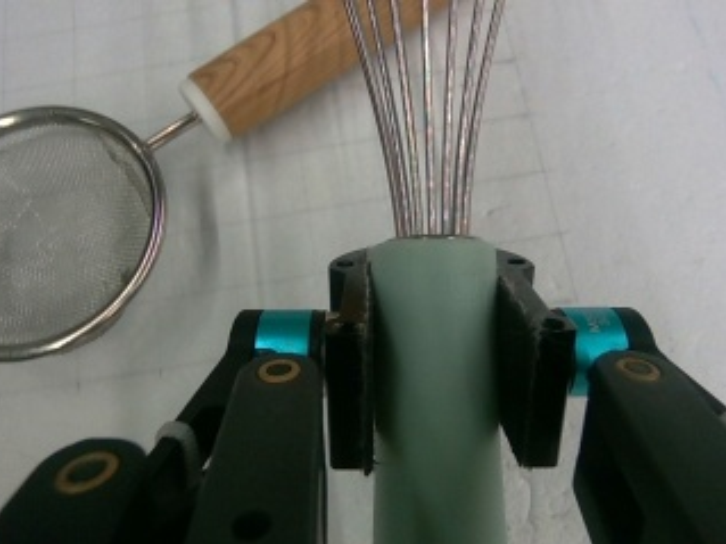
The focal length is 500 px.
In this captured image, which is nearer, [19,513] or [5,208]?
[19,513]

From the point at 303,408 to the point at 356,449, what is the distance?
0.017m

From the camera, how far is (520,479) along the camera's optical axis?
0.130 meters

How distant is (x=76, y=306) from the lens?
148 mm

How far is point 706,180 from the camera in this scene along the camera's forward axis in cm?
14.3

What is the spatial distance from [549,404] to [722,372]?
95mm

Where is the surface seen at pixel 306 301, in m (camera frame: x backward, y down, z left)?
(-0.143, 0.009, 0.016)

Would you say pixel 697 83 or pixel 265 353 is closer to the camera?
pixel 265 353

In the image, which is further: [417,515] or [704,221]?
[704,221]

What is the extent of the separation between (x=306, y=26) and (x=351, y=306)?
9.4 centimetres

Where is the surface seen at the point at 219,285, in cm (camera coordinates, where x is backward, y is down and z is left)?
(-14.6, 0.4, 4.2)

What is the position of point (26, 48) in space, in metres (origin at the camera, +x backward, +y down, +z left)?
(-0.169, -0.075, 0.114)

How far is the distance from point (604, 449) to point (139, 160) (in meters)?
0.125

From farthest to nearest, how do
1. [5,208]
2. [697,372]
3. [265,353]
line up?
[5,208] → [697,372] → [265,353]

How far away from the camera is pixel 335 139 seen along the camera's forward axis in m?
0.154

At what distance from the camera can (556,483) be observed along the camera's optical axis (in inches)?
5.06

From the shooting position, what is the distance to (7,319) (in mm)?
149

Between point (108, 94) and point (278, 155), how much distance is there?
0.203 feet

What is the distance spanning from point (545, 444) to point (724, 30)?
159mm

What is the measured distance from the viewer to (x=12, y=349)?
0.384 feet

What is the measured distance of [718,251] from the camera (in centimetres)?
13.9

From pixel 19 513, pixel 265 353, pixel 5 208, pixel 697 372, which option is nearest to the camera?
pixel 19 513

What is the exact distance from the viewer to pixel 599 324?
0.076m
